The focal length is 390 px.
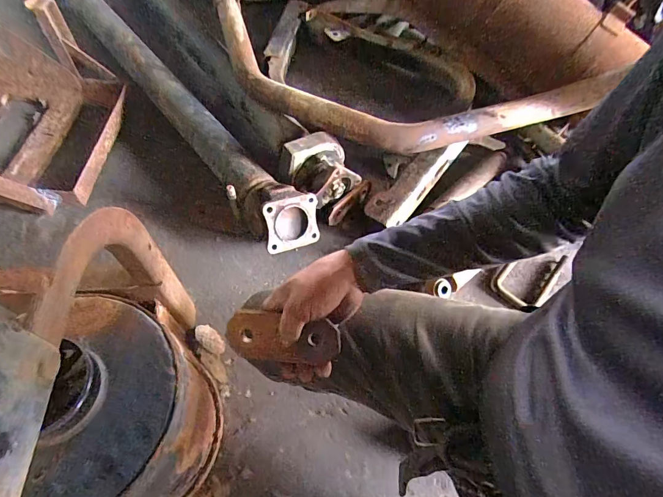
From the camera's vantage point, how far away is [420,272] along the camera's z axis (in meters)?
0.436

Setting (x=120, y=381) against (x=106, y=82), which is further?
(x=106, y=82)

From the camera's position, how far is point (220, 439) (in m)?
0.637

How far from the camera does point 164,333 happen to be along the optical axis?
1.555 feet

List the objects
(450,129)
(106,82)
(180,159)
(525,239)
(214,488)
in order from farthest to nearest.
(106,82)
(180,159)
(450,129)
(214,488)
(525,239)

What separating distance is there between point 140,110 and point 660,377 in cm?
109.9

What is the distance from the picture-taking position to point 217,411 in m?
0.668

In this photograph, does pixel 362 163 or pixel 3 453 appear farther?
pixel 362 163

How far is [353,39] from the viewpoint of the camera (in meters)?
1.107

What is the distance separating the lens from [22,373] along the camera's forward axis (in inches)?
9.71

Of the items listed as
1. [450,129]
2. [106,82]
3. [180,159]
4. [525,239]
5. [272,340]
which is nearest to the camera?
[525,239]

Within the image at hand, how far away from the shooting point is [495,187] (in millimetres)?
423

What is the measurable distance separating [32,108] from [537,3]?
1289 millimetres

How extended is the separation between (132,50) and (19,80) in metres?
0.327

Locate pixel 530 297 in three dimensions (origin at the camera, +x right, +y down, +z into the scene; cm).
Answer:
(41.5, 10.3, 82.6)

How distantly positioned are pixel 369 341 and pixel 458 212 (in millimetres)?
188

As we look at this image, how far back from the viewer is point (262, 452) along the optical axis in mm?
647

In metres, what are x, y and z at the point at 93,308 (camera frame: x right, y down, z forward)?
(-0.303, 0.077, 0.481)

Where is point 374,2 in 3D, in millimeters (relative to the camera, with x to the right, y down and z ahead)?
(119, -681, 1078)

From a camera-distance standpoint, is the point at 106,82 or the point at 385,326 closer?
the point at 385,326

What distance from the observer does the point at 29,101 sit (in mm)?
1050

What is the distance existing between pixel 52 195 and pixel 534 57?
113.4 cm

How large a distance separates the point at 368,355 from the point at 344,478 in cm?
29.4
